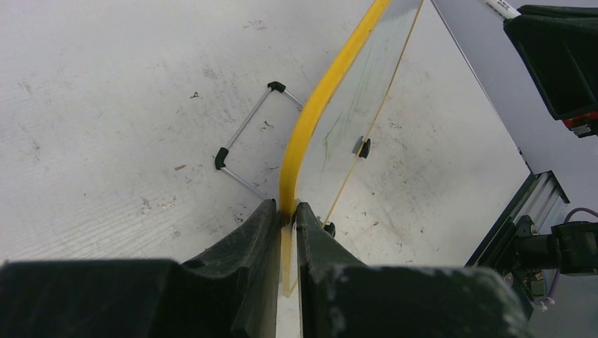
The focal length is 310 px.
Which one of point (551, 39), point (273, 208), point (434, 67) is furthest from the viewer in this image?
point (434, 67)

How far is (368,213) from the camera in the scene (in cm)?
44.3

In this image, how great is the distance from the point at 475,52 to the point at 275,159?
67.7cm

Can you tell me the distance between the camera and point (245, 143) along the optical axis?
377 millimetres

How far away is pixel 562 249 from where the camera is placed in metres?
0.50

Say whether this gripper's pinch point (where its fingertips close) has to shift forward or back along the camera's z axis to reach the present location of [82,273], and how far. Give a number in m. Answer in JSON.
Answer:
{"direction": "back", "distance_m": 0.116}

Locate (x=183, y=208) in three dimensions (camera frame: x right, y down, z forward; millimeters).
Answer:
(-120, 37, 321)

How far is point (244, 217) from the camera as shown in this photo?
350 millimetres

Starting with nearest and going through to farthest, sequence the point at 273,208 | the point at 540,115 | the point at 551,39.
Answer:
the point at 273,208 → the point at 551,39 → the point at 540,115

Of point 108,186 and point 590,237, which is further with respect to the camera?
point 590,237

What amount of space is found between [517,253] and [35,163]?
739mm

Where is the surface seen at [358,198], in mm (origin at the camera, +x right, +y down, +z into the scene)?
(89, 38, 442)

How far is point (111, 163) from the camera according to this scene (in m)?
0.30

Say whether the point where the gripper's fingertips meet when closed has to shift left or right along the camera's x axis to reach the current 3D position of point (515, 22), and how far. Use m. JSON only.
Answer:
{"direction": "right", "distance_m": 0.160}

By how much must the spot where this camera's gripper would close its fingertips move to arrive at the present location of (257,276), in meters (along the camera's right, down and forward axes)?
(-0.006, 0.011, -0.067)

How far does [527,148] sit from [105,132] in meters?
0.91

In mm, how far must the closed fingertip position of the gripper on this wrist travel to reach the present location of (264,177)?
230

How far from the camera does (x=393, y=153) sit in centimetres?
50.5

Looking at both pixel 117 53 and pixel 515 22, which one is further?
pixel 117 53

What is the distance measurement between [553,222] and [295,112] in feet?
2.29

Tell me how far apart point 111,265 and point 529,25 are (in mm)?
279

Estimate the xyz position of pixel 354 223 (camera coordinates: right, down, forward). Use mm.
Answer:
(80, 71, 425)

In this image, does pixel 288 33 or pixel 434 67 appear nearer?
pixel 288 33

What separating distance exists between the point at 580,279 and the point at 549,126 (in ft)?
1.18

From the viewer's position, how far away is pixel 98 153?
296 millimetres

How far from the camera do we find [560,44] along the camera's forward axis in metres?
0.21

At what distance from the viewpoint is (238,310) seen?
0.06 metres
